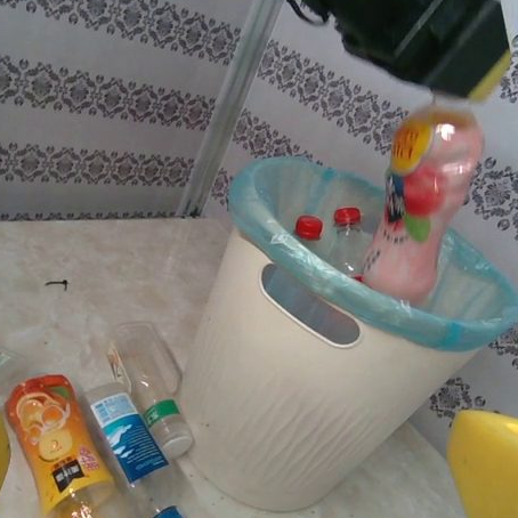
direction to move the pink bottle to reach the bin seen at (318, 362), left or right: left
The bin seen at (318, 362) is the target; the vertical direction the pink bottle needs to travel in the image is down.
